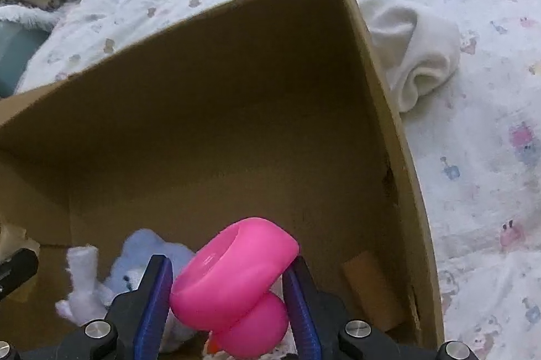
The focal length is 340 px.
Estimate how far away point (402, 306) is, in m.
0.17
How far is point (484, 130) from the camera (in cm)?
19.5
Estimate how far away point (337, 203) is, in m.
0.21
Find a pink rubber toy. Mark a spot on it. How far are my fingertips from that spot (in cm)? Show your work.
Where the fingertips would meet: at (231, 274), depth ≈ 12.9 cm
Pink rubber toy: at (237, 278), depth ≈ 10.1 cm
Ahead = object depth − fingertip depth = 10.1 − 12.9 = -2.8 cm
Right of the fingertips ≈ 0.2 cm
Down from the fingertips ≈ -0.7 cm
Straight-line distance = √(ahead² + right² + down²) = √((-2.8)² + 0.2² + (-0.7)²) = 2.9 cm
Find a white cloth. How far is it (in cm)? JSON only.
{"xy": [414, 52], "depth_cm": 19.8}
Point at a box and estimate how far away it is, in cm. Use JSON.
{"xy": [210, 107], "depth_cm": 24.1}
